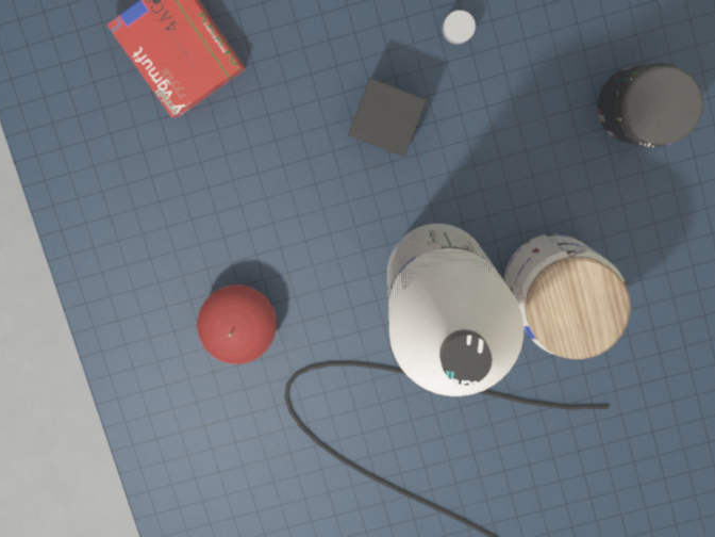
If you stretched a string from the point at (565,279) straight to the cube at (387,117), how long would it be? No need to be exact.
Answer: 195 mm
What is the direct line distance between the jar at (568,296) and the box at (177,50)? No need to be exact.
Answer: 376 mm
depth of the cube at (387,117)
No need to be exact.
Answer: 836 mm
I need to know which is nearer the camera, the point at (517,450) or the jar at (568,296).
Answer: The jar at (568,296)
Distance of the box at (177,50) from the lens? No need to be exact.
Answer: 851 mm
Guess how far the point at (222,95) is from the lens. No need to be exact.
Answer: 885 mm
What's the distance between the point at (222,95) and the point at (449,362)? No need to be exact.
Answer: 390 mm
